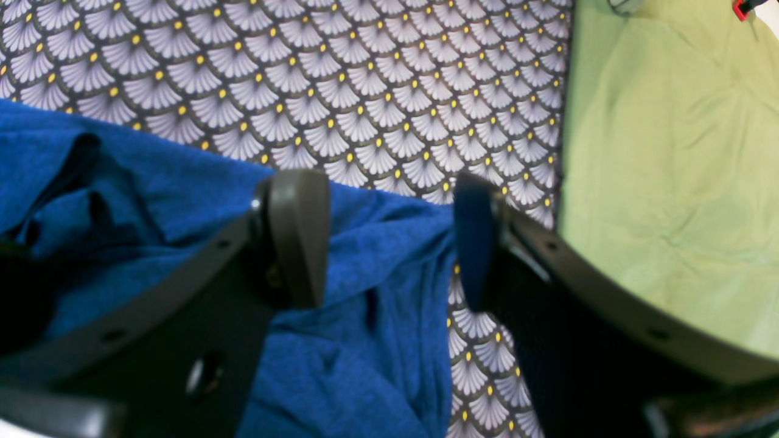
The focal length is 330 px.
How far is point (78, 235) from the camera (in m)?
0.173
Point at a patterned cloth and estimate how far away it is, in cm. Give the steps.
Position in the image: (393, 93)
Edges: (80, 113), (562, 113)
Span in pixels = 562 - 80 = 482 px
Actual span ≈ 36.9 cm
Distance from the camera = focal length × actual span / span in pixels = 330 × 36.9 / 482 = 25.3 cm
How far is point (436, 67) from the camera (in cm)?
28.5
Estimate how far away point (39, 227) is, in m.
0.167
